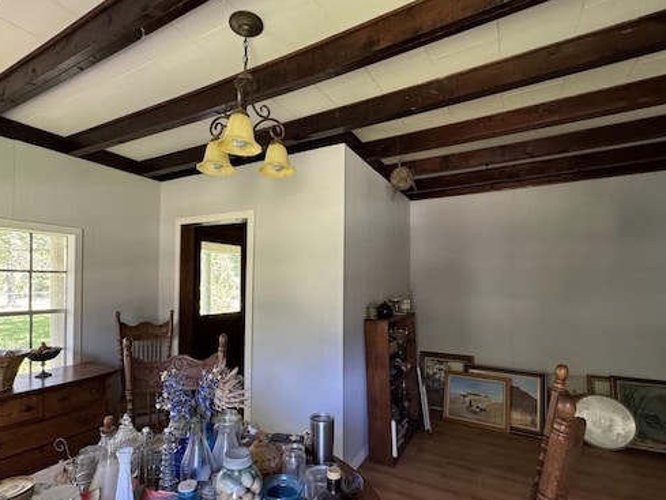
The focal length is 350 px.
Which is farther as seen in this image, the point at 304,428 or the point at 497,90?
the point at 304,428

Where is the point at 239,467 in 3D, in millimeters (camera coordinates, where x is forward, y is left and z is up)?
(946, 276, -637)

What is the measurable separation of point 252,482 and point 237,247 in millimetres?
4262

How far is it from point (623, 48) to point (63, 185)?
12.7 ft

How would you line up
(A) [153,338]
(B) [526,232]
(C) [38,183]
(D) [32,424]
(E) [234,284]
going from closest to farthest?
(D) [32,424] → (C) [38,183] → (A) [153,338] → (B) [526,232] → (E) [234,284]

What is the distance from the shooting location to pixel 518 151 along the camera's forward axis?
11.1 feet

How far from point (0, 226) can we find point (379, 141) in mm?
3080

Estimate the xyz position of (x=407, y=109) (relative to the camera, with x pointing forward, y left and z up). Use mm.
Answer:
(2377, -463, 878)

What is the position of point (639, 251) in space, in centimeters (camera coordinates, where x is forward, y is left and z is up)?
(371, -300, -5)

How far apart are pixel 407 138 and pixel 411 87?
77 cm

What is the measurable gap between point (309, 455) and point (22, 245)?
9.42 feet

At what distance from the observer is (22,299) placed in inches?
104

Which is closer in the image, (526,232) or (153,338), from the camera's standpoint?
(153,338)

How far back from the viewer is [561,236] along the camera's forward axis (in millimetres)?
3975

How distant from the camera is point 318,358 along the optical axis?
2719 mm

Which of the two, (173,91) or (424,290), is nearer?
(173,91)

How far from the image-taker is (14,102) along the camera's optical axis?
208 centimetres

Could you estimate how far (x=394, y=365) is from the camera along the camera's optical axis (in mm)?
3168

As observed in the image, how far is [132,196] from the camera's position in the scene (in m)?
3.48

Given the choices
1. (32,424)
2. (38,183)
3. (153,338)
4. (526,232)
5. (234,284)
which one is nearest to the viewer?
(32,424)

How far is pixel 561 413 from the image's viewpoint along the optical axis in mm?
982

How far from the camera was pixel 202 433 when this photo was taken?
1.12 meters

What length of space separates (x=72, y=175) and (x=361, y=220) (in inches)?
101
